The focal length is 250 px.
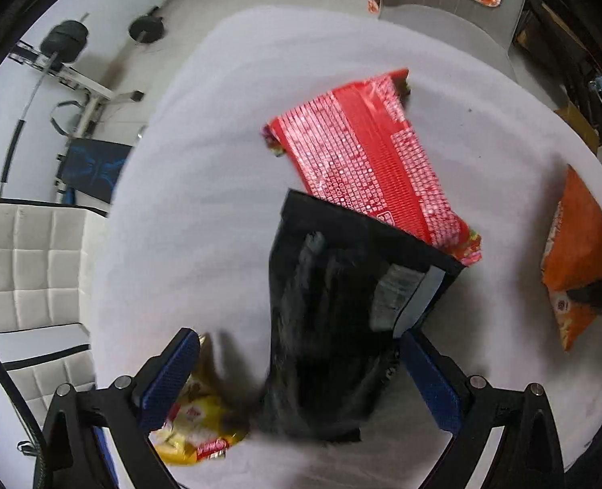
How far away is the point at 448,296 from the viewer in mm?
117

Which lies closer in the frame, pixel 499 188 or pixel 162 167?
pixel 499 188

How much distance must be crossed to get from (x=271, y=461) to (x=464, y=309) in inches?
6.83

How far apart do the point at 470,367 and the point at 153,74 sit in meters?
1.86

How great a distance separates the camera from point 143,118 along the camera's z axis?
1075mm

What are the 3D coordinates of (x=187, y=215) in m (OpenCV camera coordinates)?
(-0.071, -0.019, 0.143)

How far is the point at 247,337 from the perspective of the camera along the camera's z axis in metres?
0.14

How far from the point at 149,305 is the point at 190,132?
0.410 ft

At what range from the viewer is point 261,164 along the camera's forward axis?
5.34 inches

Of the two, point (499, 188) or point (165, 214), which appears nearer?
point (499, 188)

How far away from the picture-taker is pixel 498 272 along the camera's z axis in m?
0.11

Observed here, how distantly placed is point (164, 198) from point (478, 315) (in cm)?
21.2

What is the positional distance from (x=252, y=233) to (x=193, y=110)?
10.4 centimetres

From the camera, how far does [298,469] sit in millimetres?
128

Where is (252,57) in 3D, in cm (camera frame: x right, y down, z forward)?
(-3.5, -13.8, 14.1)

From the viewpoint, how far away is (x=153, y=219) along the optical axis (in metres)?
0.15

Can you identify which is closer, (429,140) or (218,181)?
(429,140)

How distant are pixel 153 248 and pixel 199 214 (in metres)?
0.04

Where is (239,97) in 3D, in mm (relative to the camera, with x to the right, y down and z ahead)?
(-40, -99, 140)

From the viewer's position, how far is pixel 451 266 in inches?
2.93

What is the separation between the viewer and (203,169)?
0.14 metres
